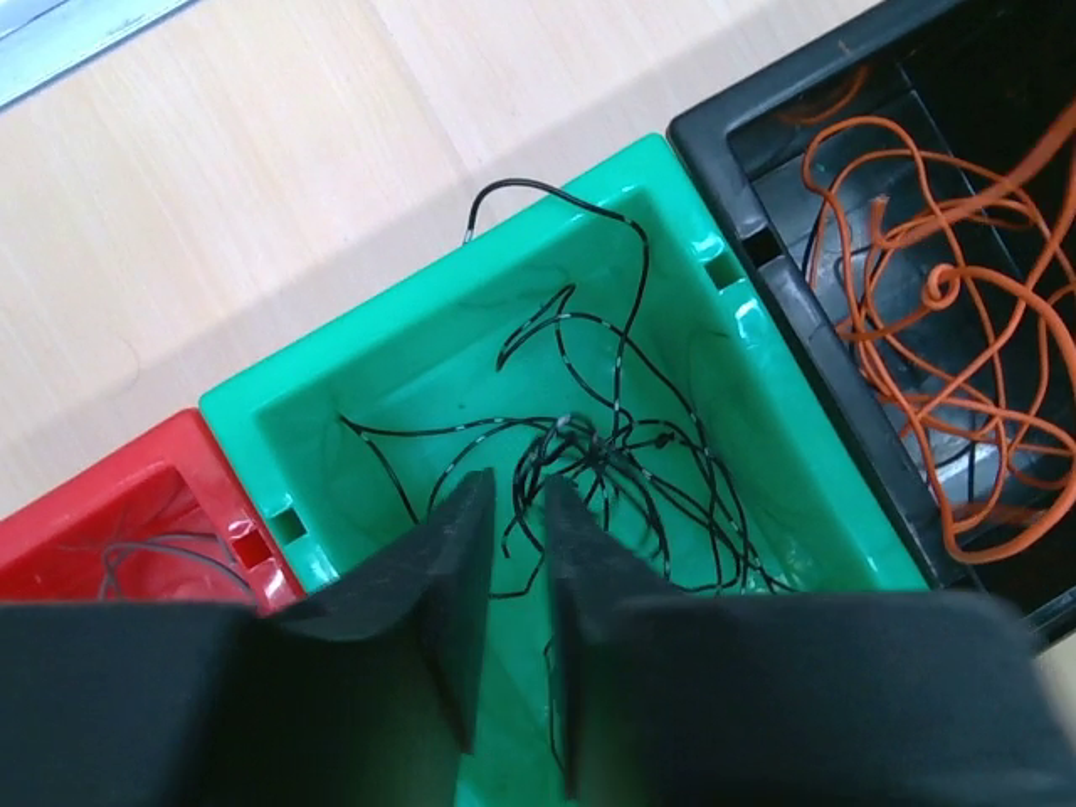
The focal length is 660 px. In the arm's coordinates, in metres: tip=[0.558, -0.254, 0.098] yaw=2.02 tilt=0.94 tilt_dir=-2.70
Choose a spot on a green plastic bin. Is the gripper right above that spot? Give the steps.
Green plastic bin: at (782, 461)
Going straight down, the gripper lands at: (524, 473)
Offset right in the picture ≈ 0.063 m
Offset up in the picture ≈ 0.004 m
Picture right, in the arm's axes = (cos(yaw), sin(yaw)) = (cos(2.02), sin(2.02)) = (-0.434, 0.901)
Picture up, in the arm's axes = (-sin(yaw), cos(yaw)) = (-0.901, -0.434)
Move = offset right · picture right + offset up · picture up = 0.063 · (-0.434, 0.901) + 0.004 · (-0.901, -0.434) = (-0.031, 0.055) m
New position = tip + move = (0.558, -0.254) + (-0.031, 0.055) = (0.527, -0.199) m
Length of the move = √((-0.031)² + 0.055²) = 0.063 m
Lined up (within 0.02 m)? 0.063 ≥ 0.02, so no
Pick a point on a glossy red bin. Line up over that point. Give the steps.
Glossy red bin: at (69, 533)
Going straight down, the gripper lands at: (524, 473)
Offset right in the picture ≈ -0.102 m
Offset up in the picture ≈ -0.011 m
Picture right, in the arm's axes = (cos(yaw), sin(yaw)) = (cos(2.02), sin(2.02)) = (-0.434, 0.901)
Picture up, in the arm's axes = (-sin(yaw), cos(yaw)) = (-0.901, -0.434)
Move = offset right · picture right + offset up · picture up = -0.102 · (-0.434, 0.901) + (-0.011) · (-0.901, -0.434) = (0.054, -0.087) m
New position = tip + move = (0.558, -0.254) + (0.054, -0.087) = (0.612, -0.341) m
Length of the move = √(0.054² + (-0.087)²) = 0.102 m
Lined up to begin with (within 0.02 m)? 0.102 ≥ 0.02, so no
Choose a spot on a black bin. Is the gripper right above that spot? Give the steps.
Black bin: at (972, 74)
Going straight down, the gripper lands at: (524, 473)
Offset right in the picture ≈ 0.137 m
Offset up in the picture ≈ 0.119 m
Picture right, in the arm's axes = (cos(yaw), sin(yaw)) = (cos(2.02), sin(2.02)) = (-0.434, 0.901)
Picture up, in the arm's axes = (-sin(yaw), cos(yaw)) = (-0.901, -0.434)
Move = offset right · picture right + offset up · picture up = 0.137 · (-0.434, 0.901) + 0.119 · (-0.901, -0.434) = (-0.167, 0.072) m
New position = tip + move = (0.558, -0.254) + (-0.167, 0.072) = (0.391, -0.182) m
Length of the move = √((-0.167)² + 0.072²) = 0.182 m
Lined up (within 0.02 m)? 0.182 ≥ 0.02, so no
